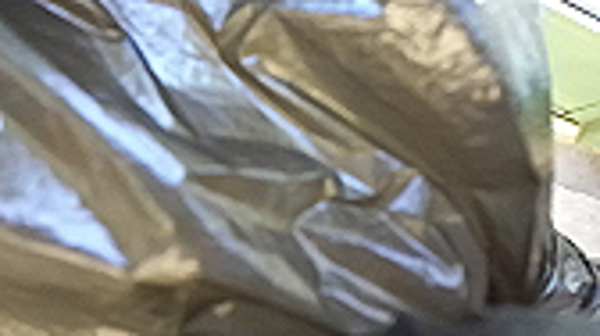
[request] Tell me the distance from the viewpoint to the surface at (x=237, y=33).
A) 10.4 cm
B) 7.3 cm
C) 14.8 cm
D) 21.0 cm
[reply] C) 14.8 cm
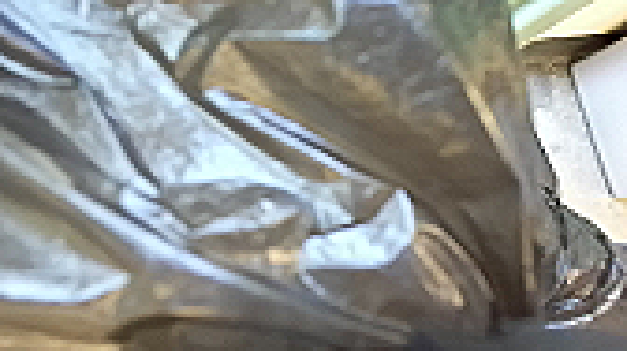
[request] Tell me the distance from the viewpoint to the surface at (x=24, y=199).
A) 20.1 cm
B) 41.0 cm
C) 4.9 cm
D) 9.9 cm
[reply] D) 9.9 cm
